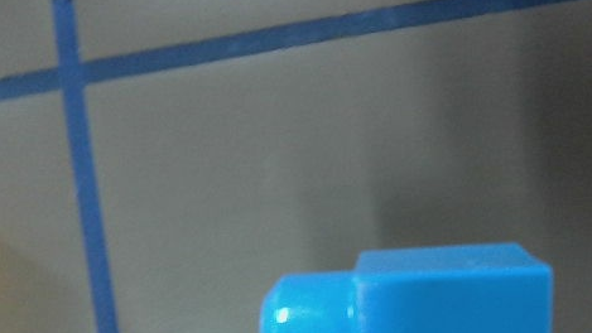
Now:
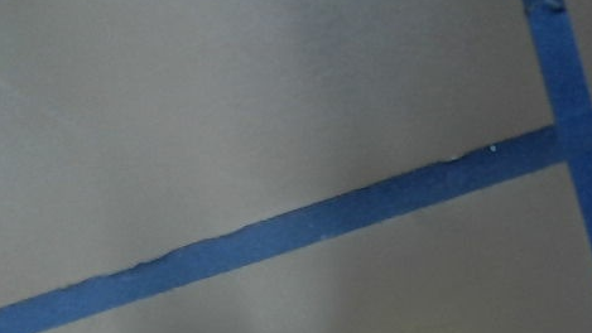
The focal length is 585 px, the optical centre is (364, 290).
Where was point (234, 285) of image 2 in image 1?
out of view
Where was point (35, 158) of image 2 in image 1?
out of view
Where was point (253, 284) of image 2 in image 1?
out of view
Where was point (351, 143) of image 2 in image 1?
out of view
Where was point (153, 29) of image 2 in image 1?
out of view
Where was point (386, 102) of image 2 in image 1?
out of view
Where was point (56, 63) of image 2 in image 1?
out of view
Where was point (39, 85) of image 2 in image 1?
out of view
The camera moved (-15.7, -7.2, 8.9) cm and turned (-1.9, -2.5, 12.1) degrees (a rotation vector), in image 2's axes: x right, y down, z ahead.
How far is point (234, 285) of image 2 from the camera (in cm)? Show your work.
Match in image 1: out of view, so can't triangulate
Depth ~ 16.0 cm
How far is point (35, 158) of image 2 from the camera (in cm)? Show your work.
Match in image 1: out of view, so can't triangulate
Depth ~ 15.9 cm
